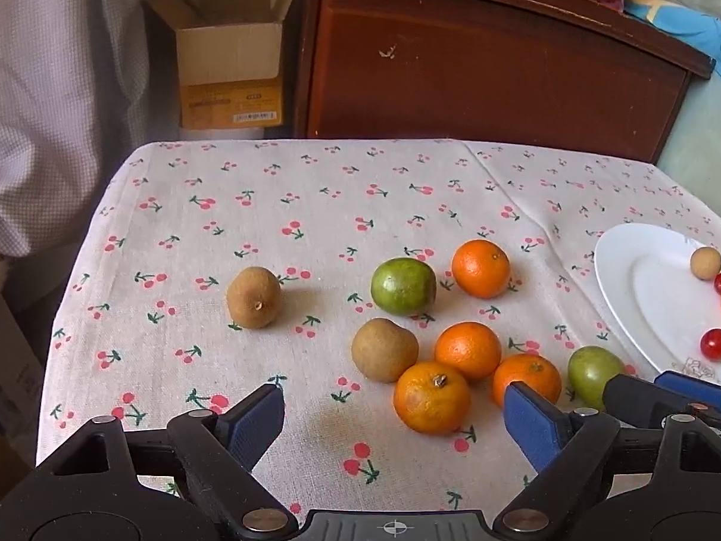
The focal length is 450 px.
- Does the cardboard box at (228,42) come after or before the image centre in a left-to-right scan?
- Before.
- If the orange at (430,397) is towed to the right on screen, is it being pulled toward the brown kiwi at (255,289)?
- No.
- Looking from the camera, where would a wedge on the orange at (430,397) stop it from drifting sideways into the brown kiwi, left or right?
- Left.
